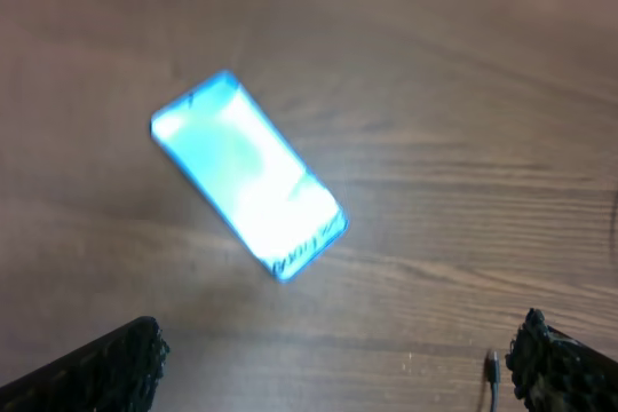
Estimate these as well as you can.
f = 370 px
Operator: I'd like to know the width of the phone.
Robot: 0.076 m
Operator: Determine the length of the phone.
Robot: 0.159 m
